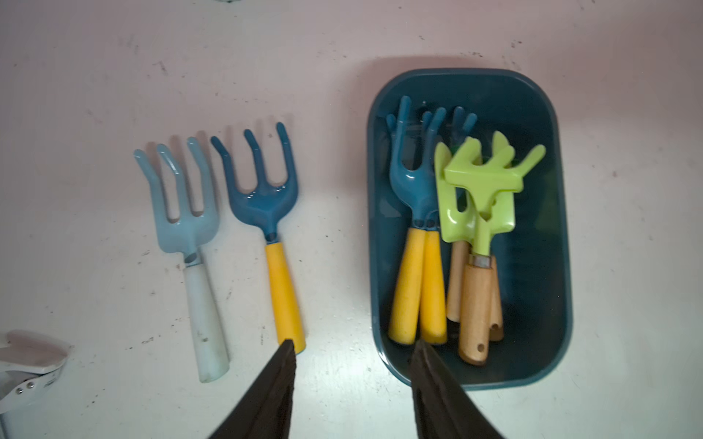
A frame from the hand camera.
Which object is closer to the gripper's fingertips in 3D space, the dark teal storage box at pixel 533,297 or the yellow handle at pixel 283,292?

the yellow handle

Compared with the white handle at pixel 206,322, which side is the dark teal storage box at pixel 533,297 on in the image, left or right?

right

